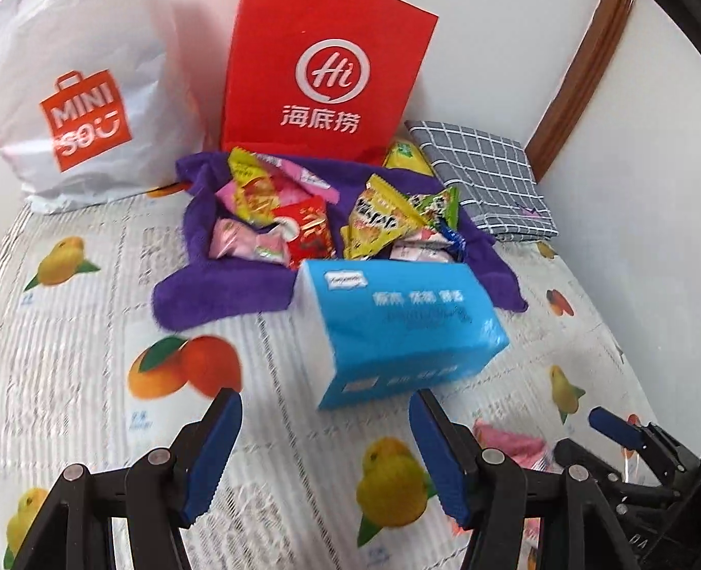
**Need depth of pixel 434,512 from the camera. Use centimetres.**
16.9cm

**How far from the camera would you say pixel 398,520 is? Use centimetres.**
15.9cm

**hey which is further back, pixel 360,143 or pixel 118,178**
pixel 360,143

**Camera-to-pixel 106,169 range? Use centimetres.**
23.9cm

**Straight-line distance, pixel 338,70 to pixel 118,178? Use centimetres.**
26.9cm

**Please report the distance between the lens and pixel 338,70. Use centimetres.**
29.8cm

